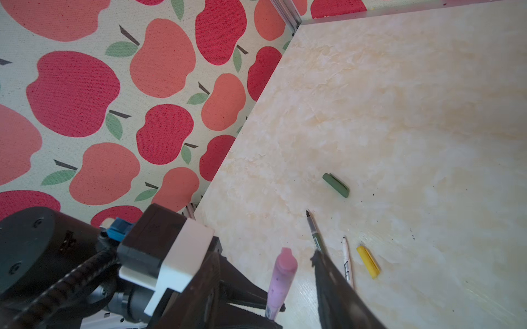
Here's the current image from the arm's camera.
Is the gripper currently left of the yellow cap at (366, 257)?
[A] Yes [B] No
A
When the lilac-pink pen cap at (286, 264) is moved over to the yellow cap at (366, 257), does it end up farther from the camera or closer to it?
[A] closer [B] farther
B
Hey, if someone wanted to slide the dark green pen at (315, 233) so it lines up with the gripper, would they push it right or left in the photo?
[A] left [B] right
A
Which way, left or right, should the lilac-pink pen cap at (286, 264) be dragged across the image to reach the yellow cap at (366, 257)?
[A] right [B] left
A
